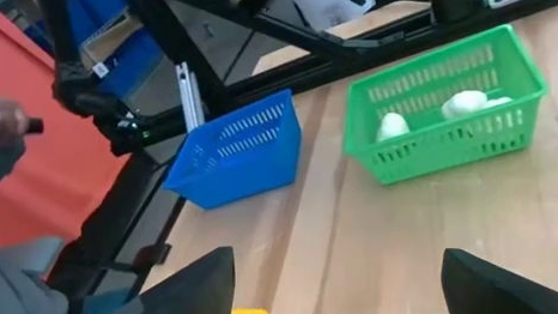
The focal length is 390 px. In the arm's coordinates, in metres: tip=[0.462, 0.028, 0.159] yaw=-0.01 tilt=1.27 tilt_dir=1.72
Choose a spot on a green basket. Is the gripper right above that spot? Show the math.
Green basket: pixel (448, 106)
Spot straight below the gripper: below the picture
Gap right in the picture ≈ 0.068 m
Gap up in the picture ≈ 0.242 m
Picture right, in the arm's axes = (cos(yaw), sin(yaw)) = (cos(-0.01), sin(-0.01)) = (1.000, -0.010)
Picture up, in the arm's axes = (-sin(yaw), cos(yaw)) = (0.010, 1.000)
Move = gap right * picture right + gap up * picture up = 0.068 * (1.000, -0.010) + 0.242 * (0.010, 1.000) = (0.070, 0.241) m
Goal = tip + move = (0.462, 0.028) + (0.070, 0.241) = (0.532, 0.269) m
Length of the move = sqrt(0.070^2 + 0.241^2) = 0.251 m
Lined up (within 0.02 m)? 0.251 >= 0.02, so no
